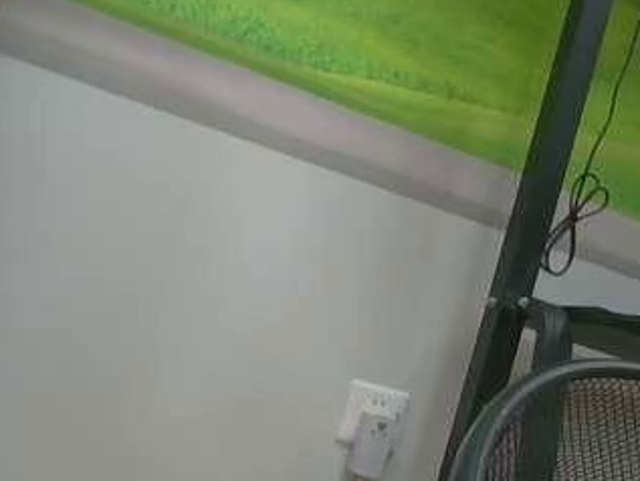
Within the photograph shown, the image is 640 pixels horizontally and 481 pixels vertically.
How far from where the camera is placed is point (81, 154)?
0.979 m

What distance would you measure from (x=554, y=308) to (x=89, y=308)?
0.540 m

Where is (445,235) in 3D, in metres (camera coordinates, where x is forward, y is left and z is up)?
(1.086, -0.172, 0.006)

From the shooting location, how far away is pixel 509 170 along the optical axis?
1.115 meters

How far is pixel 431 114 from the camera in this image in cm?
109.0

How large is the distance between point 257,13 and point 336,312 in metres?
0.385

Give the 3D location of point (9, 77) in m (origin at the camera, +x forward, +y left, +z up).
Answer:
(0.966, 0.345, 0.178)

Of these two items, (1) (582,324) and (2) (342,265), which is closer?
(1) (582,324)

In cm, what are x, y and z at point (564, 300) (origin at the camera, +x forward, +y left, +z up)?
(112.7, -35.5, -8.6)

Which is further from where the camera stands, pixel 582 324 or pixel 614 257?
pixel 614 257

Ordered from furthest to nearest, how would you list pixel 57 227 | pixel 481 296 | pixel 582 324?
pixel 481 296, pixel 57 227, pixel 582 324

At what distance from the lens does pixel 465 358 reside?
3.558ft

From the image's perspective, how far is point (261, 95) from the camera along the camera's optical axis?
103.6cm

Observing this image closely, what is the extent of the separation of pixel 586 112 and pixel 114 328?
0.716 metres

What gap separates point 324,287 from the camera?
1040 millimetres

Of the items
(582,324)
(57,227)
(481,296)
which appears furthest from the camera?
(481,296)

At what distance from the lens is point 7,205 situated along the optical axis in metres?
0.956

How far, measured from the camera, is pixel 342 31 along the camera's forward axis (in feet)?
3.496

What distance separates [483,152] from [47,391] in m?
0.638

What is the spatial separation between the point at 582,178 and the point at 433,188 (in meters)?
0.234

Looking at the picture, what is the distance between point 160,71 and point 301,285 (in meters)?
0.306

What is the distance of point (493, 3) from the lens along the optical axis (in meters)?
1.121

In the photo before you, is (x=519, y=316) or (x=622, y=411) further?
(x=622, y=411)
